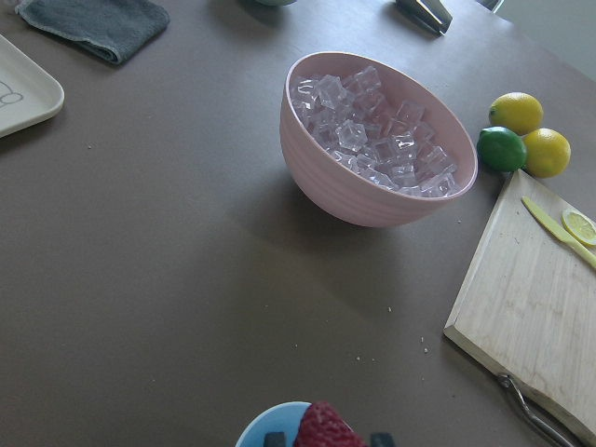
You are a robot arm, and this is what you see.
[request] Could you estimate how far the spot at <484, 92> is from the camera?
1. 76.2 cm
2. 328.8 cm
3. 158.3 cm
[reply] 1
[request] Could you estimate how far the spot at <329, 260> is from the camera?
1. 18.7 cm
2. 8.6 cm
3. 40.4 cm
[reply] 3
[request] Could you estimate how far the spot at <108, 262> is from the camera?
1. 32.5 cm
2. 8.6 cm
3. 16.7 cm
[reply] 1
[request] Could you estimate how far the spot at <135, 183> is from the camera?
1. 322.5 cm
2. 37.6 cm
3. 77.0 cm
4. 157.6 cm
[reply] 2
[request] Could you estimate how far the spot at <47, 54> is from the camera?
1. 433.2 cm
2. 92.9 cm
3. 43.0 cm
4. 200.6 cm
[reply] 3
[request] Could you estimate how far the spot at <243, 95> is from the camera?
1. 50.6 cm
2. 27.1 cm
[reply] 1
